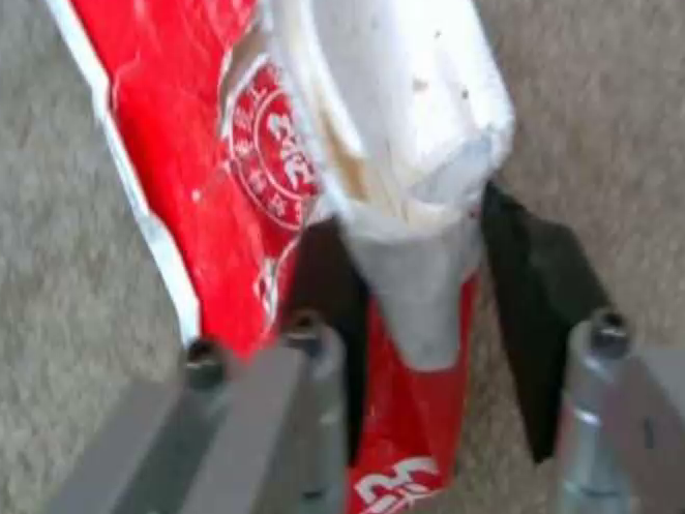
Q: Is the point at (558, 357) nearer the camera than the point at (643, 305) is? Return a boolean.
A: True
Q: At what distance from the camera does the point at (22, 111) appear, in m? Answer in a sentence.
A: I'd estimate 0.16 m.
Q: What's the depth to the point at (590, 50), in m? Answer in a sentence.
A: That's 0.13 m.
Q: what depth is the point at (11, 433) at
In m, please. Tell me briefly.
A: About 0.16 m.
